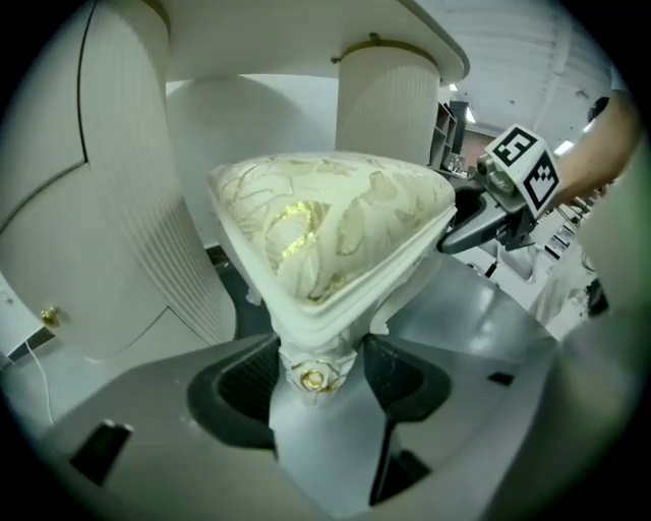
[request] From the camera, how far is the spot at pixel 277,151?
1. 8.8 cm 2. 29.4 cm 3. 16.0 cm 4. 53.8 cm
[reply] 4. 53.8 cm
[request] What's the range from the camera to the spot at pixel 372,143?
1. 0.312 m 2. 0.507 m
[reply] 1. 0.312 m
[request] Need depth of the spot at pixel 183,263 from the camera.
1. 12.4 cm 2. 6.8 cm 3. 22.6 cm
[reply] 3. 22.6 cm
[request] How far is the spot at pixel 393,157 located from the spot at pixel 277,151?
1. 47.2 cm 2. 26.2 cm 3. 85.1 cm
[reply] 1. 47.2 cm
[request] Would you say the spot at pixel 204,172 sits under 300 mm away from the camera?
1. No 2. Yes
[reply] 1. No
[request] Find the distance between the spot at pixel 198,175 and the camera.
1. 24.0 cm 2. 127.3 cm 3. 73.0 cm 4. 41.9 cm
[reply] 4. 41.9 cm
